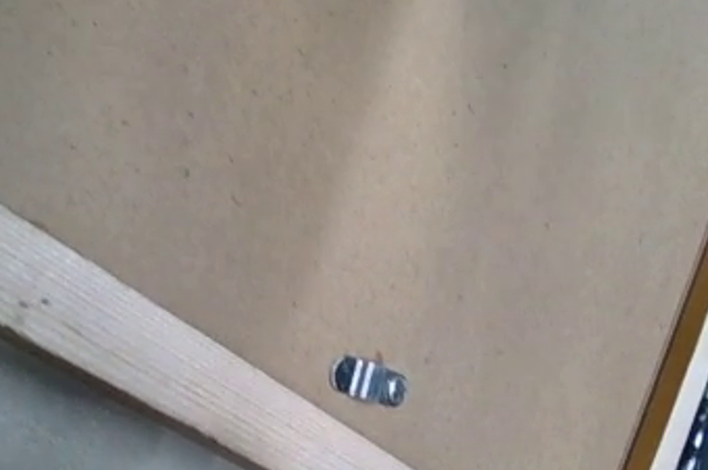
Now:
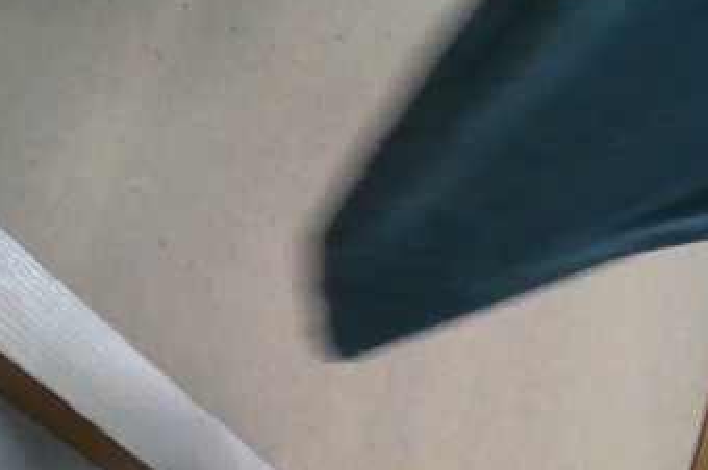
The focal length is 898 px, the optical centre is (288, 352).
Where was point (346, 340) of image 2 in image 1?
moved
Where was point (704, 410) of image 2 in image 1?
out of view
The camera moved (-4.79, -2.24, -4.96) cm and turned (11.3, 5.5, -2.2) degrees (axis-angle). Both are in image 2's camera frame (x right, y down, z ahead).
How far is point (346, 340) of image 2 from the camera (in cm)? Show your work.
Match in image 1: it moved, so can't triangulate
Estimated depth ~ 6.9 cm
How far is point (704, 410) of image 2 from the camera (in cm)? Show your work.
Match in image 1: out of view, so can't triangulate
Estimated depth ~ 35.5 cm
